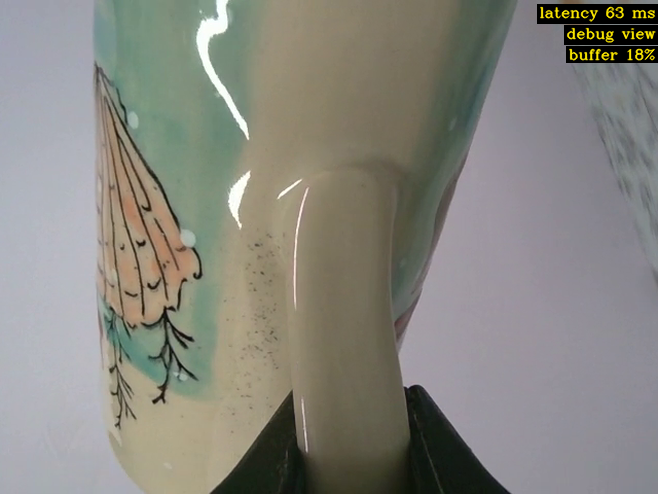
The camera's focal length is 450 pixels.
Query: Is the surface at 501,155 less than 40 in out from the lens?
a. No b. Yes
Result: b. Yes
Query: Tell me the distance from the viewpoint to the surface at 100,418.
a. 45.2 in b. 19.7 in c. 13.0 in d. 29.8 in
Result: b. 19.7 in
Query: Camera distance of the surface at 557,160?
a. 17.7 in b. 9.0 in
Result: a. 17.7 in
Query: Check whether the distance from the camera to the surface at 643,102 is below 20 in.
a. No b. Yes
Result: b. Yes
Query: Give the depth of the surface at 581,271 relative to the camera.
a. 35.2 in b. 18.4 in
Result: b. 18.4 in
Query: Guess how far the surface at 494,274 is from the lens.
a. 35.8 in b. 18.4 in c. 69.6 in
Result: b. 18.4 in
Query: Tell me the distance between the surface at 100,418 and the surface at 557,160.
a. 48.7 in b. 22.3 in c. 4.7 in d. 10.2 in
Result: b. 22.3 in
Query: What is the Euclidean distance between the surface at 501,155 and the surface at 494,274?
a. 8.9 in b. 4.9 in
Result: b. 4.9 in
